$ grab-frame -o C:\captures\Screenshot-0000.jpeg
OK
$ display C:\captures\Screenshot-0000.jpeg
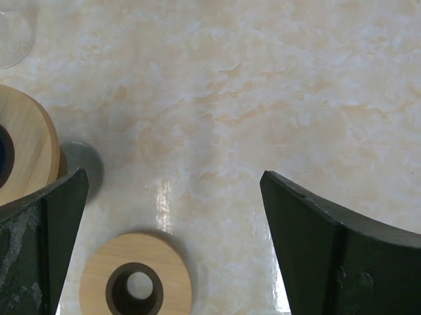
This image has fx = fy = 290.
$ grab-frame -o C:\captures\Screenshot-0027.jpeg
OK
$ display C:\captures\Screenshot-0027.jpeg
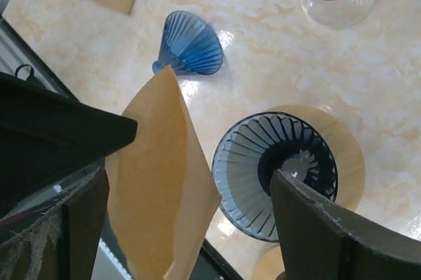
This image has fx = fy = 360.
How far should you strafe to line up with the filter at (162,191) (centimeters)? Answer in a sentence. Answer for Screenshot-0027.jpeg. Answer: The side offset from the fingertips to the filter at (162,191) works out to 1.6 cm to the left.
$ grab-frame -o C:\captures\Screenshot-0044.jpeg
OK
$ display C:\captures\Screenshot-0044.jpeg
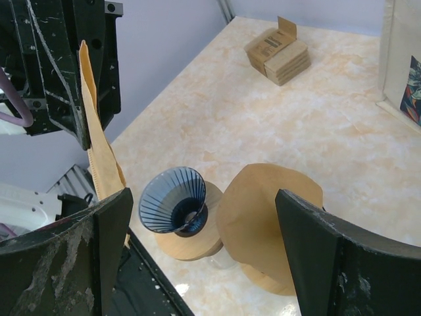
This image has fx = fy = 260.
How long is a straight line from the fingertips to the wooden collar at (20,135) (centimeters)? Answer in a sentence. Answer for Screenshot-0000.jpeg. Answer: Measured from the fingertips, the wooden collar at (20,135) is 13.7 cm away.
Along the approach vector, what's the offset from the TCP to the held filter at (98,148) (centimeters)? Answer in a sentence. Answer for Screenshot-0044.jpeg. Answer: The forward offset of the held filter at (98,148) from the gripper's fingertips along the gripper's pointing direction is 3.5 cm.
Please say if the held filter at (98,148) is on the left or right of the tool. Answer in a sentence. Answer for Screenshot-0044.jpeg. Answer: Aligning the TCP with the held filter at (98,148) requires a shift to the left.
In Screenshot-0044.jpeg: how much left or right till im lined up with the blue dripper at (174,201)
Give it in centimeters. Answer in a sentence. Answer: Measured left/right from the fingertips, the blue dripper at (174,201) sits 4.9 cm to the left.
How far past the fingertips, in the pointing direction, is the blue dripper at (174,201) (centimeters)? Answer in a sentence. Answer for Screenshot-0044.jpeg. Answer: The blue dripper at (174,201) lies ahead of the gripper tips, along the gripper axis, by 12.0 cm.
